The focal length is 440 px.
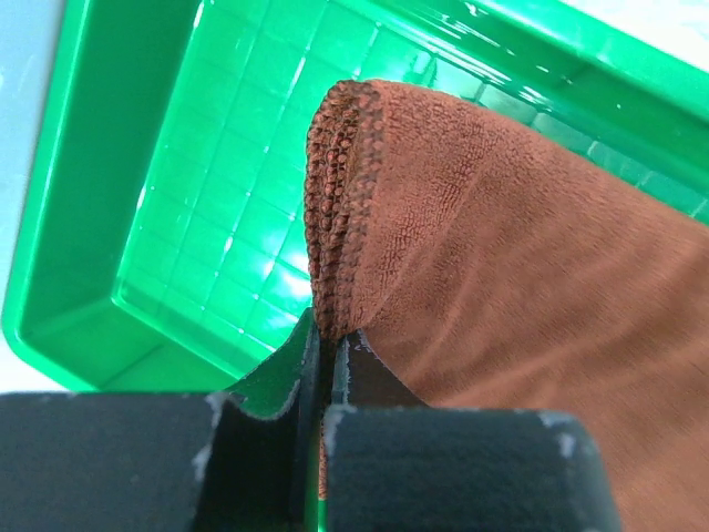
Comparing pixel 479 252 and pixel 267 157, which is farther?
pixel 267 157

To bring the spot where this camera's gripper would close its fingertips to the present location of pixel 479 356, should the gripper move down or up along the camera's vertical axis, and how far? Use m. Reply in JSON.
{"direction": "down", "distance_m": 0.019}

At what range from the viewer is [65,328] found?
242 mm

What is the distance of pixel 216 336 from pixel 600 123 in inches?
9.12

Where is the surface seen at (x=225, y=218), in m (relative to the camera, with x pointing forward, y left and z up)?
(0.242, 0.071, 0.028)

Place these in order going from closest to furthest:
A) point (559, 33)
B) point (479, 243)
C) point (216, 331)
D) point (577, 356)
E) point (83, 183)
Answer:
1. point (559, 33)
2. point (479, 243)
3. point (577, 356)
4. point (83, 183)
5. point (216, 331)

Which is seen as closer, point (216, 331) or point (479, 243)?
point (479, 243)

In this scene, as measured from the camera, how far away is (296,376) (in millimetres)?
89

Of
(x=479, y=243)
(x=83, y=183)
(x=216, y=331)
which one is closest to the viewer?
(x=479, y=243)

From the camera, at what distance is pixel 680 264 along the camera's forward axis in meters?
0.172

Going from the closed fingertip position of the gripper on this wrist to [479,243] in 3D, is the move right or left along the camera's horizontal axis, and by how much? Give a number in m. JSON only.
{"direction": "right", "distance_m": 0.054}

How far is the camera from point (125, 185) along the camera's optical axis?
23.4 centimetres

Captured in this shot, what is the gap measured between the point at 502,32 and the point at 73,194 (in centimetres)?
20.1

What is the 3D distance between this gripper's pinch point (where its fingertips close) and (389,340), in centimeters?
2.6

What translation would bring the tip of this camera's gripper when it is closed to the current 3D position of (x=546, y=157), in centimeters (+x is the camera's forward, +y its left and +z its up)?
(0.6, -7.6, 5.8)

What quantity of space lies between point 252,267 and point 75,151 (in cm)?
10.1

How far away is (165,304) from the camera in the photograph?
0.267 m

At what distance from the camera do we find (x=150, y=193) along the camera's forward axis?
24.8cm

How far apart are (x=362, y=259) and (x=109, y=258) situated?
0.633 ft

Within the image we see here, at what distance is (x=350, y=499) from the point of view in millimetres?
29

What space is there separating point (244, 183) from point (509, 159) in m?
0.140

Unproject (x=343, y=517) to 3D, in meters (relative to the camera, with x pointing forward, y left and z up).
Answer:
(0.029, 0.001, -0.017)

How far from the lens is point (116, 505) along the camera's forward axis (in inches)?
1.14

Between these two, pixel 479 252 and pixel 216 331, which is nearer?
pixel 479 252

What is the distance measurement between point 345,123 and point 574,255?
0.358 feet

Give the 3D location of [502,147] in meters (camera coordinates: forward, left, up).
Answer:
(0.149, -0.052, 0.042)

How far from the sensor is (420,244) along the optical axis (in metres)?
0.148
